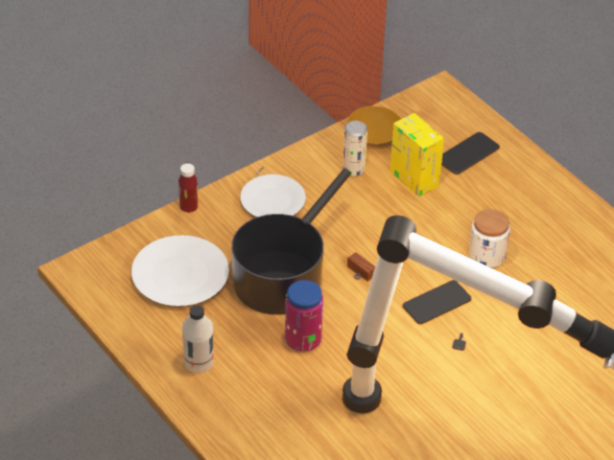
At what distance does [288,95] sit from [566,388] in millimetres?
2287

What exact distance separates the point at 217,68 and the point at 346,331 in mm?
2222

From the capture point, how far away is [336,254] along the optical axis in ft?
12.847

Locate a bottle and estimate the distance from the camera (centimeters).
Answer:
[198, 341], 359.1 centimeters

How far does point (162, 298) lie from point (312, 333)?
35.3 centimetres

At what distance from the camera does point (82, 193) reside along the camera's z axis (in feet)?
17.628

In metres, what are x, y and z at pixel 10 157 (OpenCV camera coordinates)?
(-0.931, -0.227, 5.479)

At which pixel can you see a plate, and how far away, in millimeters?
(179, 270), 3864 millimeters

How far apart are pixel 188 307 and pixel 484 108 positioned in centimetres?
96.5

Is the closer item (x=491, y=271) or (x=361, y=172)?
(x=491, y=271)

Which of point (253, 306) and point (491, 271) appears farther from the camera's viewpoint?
point (253, 306)

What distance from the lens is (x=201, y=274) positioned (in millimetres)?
3857

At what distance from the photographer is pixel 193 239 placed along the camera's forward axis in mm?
3916

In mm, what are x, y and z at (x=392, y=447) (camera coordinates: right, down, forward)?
(174, 440, 3535)

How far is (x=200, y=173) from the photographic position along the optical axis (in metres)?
5.446

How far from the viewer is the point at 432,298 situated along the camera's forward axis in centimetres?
381.6

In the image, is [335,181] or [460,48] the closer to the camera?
[335,181]

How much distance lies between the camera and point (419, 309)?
149.33 inches

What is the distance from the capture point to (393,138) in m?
4.033
